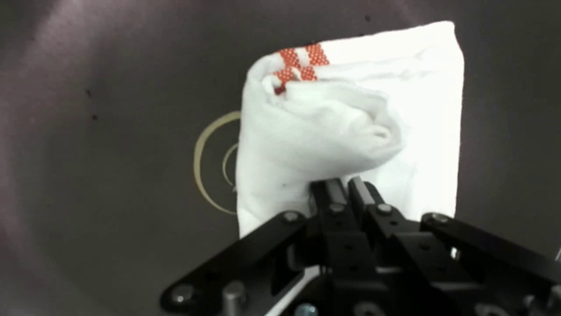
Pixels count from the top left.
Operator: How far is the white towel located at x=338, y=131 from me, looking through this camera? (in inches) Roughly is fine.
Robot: 6 inches
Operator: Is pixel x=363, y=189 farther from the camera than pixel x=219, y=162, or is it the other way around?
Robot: pixel x=219, y=162
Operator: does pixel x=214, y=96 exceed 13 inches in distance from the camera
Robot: no
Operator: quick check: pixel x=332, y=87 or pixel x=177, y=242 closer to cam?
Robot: pixel x=332, y=87
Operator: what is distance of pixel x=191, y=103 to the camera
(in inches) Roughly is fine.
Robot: 6 inches
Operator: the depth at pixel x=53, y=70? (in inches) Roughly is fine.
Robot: 6 inches
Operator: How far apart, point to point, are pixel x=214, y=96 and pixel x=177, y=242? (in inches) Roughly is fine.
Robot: 3 inches
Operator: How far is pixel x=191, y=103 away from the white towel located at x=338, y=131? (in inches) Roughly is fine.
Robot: 3 inches
